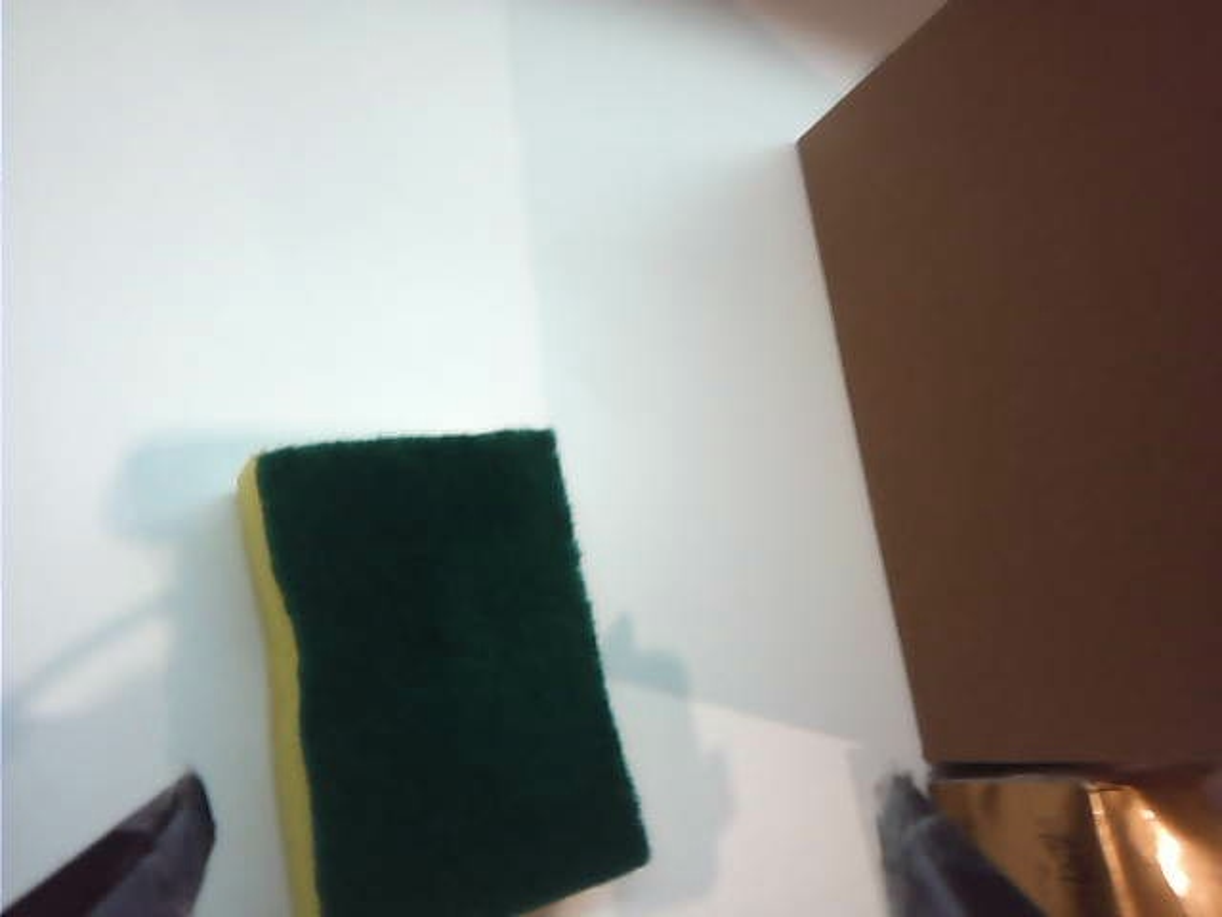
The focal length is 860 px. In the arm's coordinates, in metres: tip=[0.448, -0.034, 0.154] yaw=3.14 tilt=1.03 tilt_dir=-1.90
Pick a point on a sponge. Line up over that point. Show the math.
Sponge: pixel (455, 784)
Where the gripper would land: (360, 830)
Gap right in the image ≈ 0.017 m
Gap up in the image ≈ 0.009 m
Image right, in the arm's axes = (cos(yaw), sin(yaw)) = (cos(3.14), sin(3.14)) = (-1.000, 0.002)
Image up, in the arm's axes = (-sin(yaw), cos(yaw)) = (-0.002, -1.000)
Move = gap right × image right + gap up × image up = 0.017 × (-1.000, 0.002) + 0.009 × (-0.002, -1.000) = (-0.017, -0.009) m
Goal = tip + move = (0.448, -0.034) + (-0.017, -0.009) = (0.431, -0.043) m
Distance to move = √((-0.017)² + (-0.009)²) = 0.019 m
Lined up before the move (within 0.02 m)? 0.019 < 0.02, so yes
